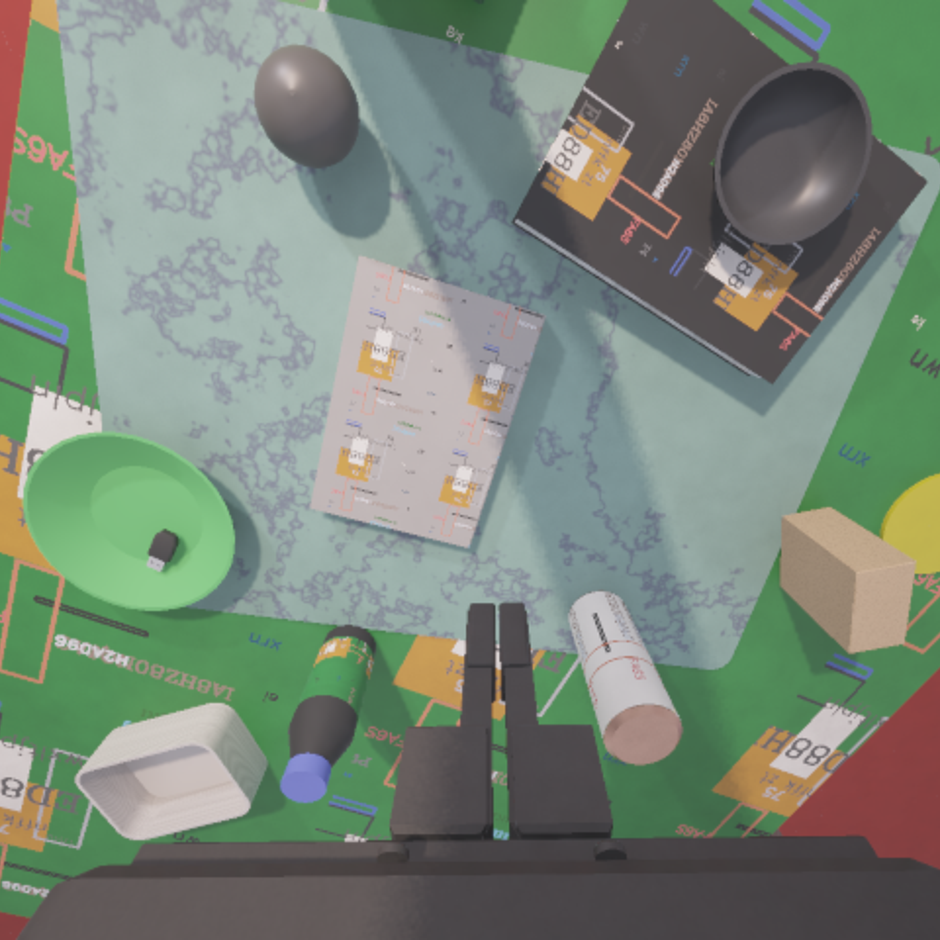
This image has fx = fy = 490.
Q: pointing at the bottle @ (x=328, y=711): required horizontal and vertical move
A: To point right at the bottle @ (x=328, y=711), I need to shift 121 millimetres left and 211 millimetres down.
Q: In the image, to point at the ball @ (x=306, y=106), up or down for the end effector?
A: To point right at the ball @ (x=306, y=106), the image-frame shift for the gripper is up.
Q: how much to move the arm left or right and up or down so it lines up with the can @ (x=623, y=682)
A: Before approaching the can @ (x=623, y=682), the arm must first move 90 millimetres right and 177 millimetres down.
Q: From fingertips to the bowl @ (x=792, y=153), what's the distance?
A: Distance from the fingertips to the bowl @ (x=792, y=153): 328 millimetres.
Q: How much higher or lower than the tool line is the book @ (x=662, y=198), as seen by the wrist camera?
A: In the tool frame, the up-or-down offset from the tool line to the book @ (x=662, y=198) is 125 millimetres up.
Q: In this image, is the book @ (x=422, y=402) less than 100 millimetres from the tips of the fingers?
A: No.
Q: In the robot's wrist image, does the tool tip move up or down to aim at the spot at (x=124, y=234)?
A: As shown by the wrist cam, the gripper reaches the spot at (x=124, y=234) in aim by moving up.
Q: Measure how far the spot at (x=594, y=32) sits above or below the gripper's centerline in the wrist view.
A: In the wrist view, the vertical jog that puts the tool tip in line with the spot at (x=594, y=32) is 217 millimetres up.
